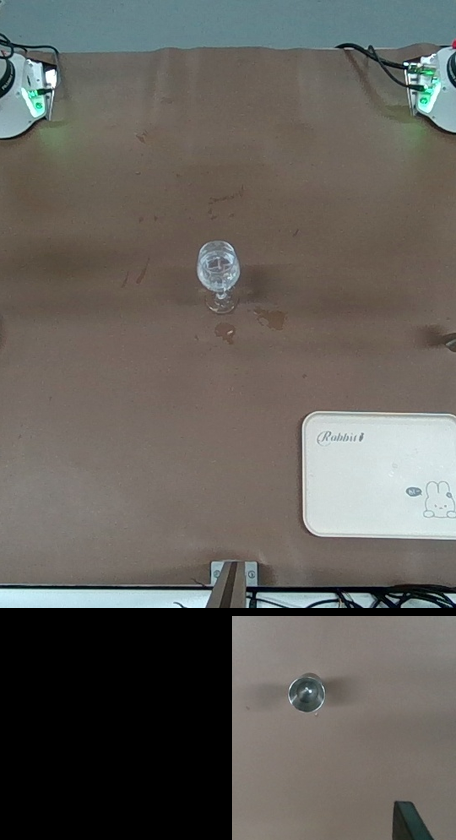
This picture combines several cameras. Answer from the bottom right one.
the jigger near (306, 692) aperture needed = 5.7 cm
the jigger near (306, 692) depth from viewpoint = 55.6 cm
